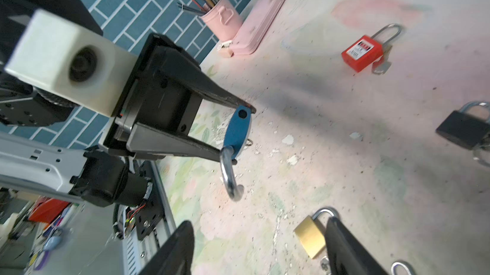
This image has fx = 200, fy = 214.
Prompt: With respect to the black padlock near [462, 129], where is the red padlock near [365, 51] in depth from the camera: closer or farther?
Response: farther

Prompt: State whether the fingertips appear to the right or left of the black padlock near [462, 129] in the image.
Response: left

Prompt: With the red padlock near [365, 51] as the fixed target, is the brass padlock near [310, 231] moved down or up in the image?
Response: up

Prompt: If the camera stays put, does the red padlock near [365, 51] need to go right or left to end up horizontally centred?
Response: left

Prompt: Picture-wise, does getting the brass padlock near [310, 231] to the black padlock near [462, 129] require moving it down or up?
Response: up

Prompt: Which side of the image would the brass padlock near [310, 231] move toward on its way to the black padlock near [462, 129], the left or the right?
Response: right

